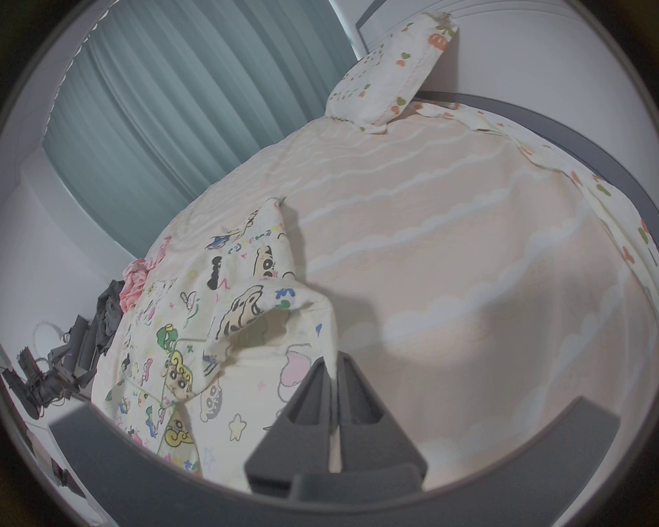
Q1. what is distance of the surface at x=361, y=190 to the camera
A1. 21.1 cm

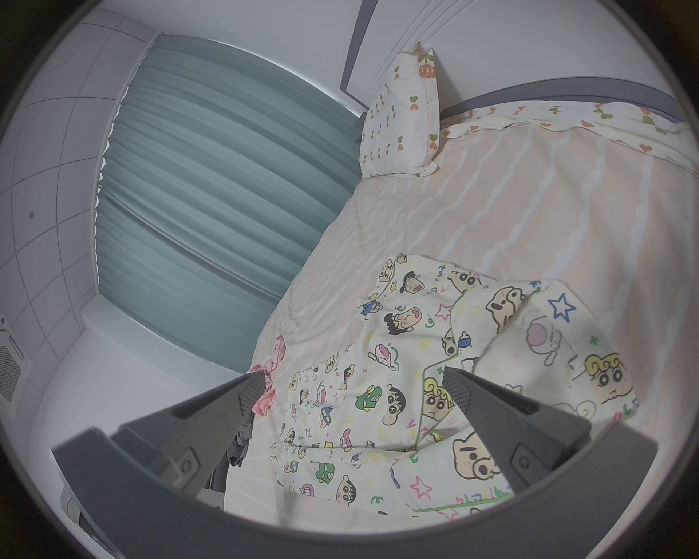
Q2. what is distance of the surface at x=516, y=249 to the camera
A2. 17.8 cm

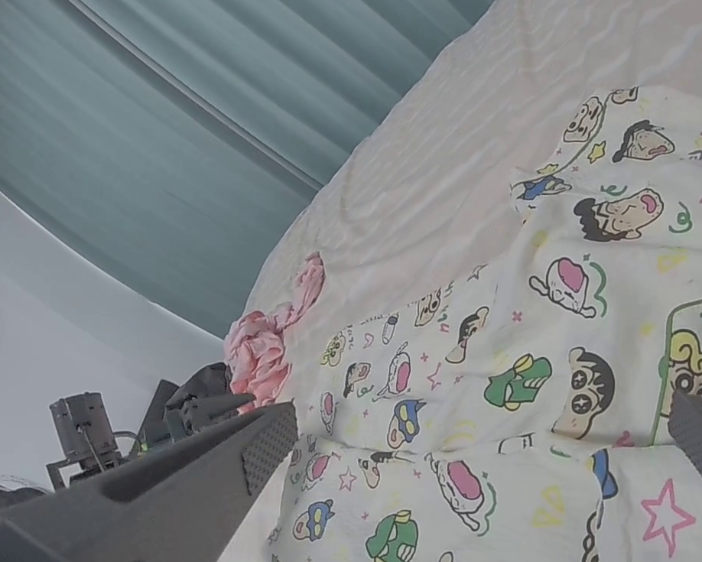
Q3. what is distance of the surface at x=199, y=176 to the camera
A3. 194.5 cm

